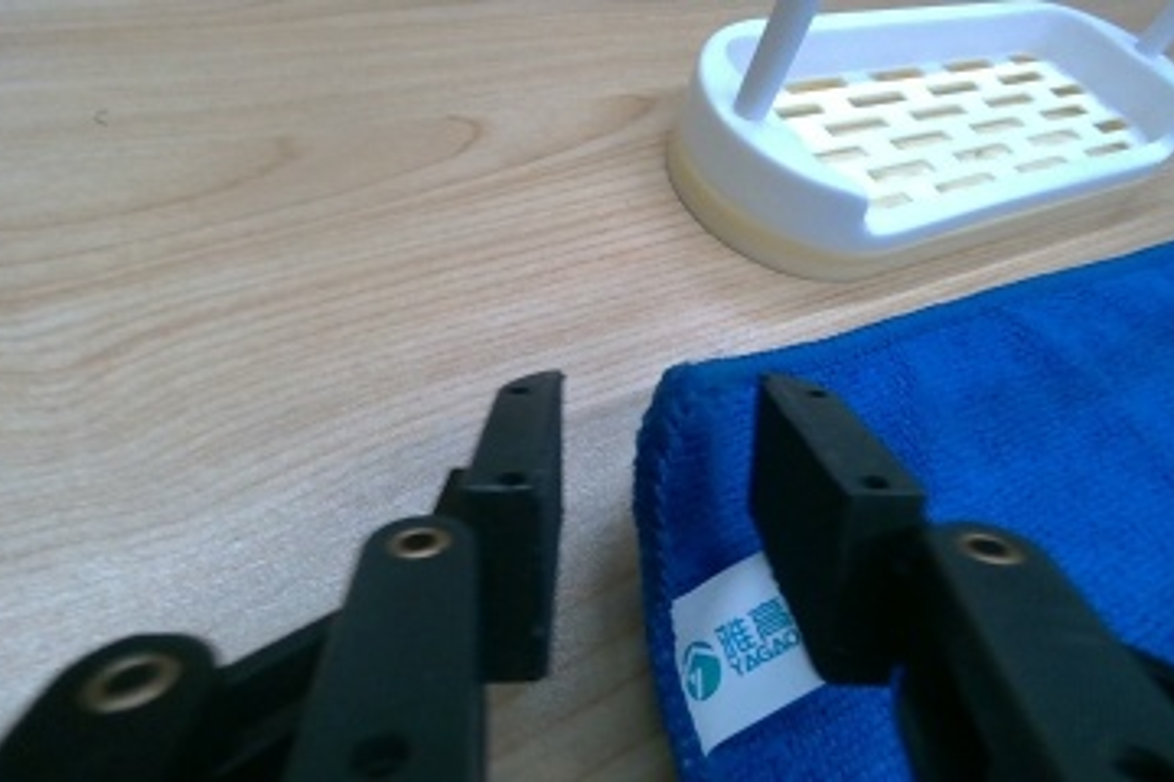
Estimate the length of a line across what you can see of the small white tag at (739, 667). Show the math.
Actual size ≈ 1.7 cm
Endpoints: (702, 585), (763, 718)
Size in pixels = √((763 - 702)² + (718 - 585)²) = 146 px
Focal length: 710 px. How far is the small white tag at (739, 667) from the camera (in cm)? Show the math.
Distance from the camera = focal length · actual size / size in pixels = 710 · 1.7 / 146 = 8.3 cm
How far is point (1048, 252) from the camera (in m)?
0.191
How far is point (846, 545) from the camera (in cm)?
7.1
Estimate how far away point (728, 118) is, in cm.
15.0
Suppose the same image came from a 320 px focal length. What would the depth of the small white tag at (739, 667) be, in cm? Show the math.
Distance from the camera = focal length · actual size / size in pixels = 320 · 1.7 / 146 = 3.7 cm
